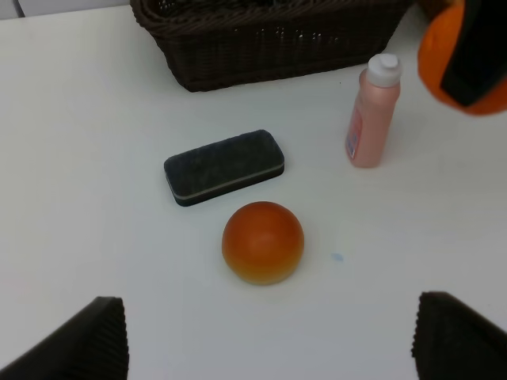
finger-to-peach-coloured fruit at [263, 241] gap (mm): 253
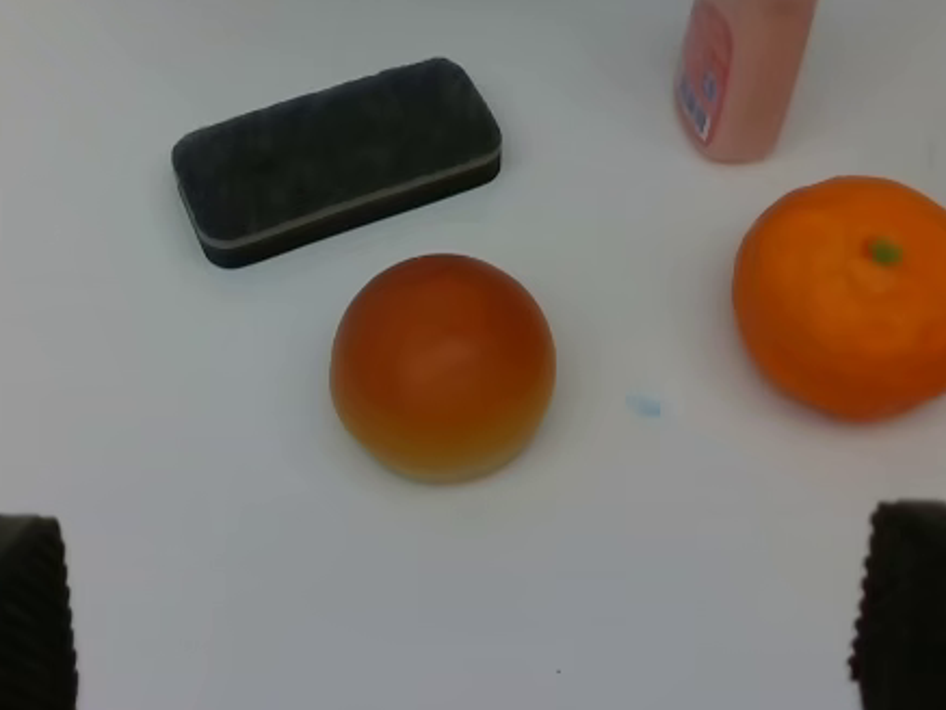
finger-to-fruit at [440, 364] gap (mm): 214
